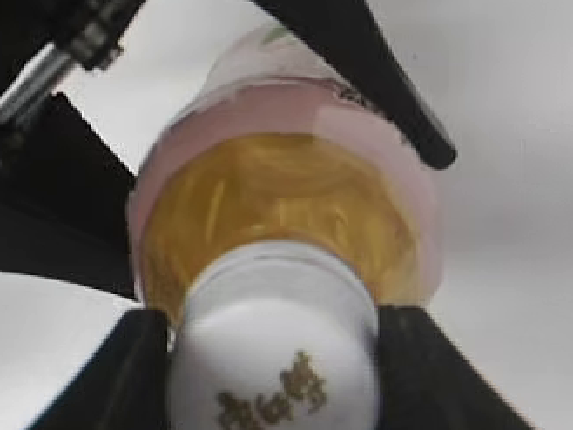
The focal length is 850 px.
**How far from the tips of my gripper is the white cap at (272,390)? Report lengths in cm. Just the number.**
0.8

